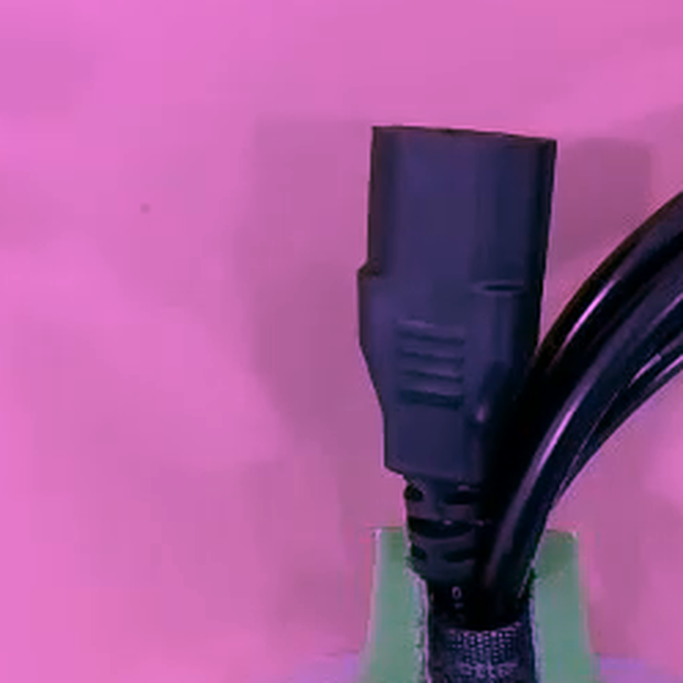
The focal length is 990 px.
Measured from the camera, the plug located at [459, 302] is 11.6 cm away.
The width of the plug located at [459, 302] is 2.1 cm.
